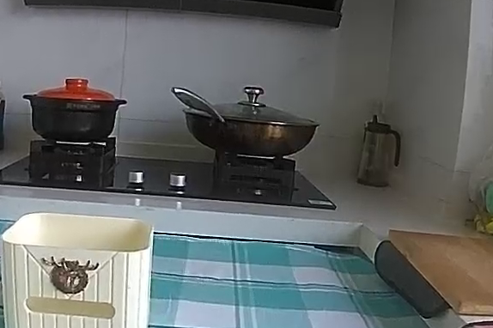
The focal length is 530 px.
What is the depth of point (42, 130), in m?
1.20
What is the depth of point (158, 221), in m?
0.98
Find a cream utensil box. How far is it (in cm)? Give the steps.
Pixel: (75, 276)
Edges: (2, 281), (149, 289)
Span in the image = √((149 - 2)² + (289 - 281)²) = 147 px
True span ≈ 15.9 cm
Distance from the camera = focal length × true span / span in the image = 530 × 15.9 / 147 = 57.3 cm
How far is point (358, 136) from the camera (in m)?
1.52
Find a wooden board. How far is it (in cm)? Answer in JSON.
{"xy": [471, 273], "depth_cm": 67.7}
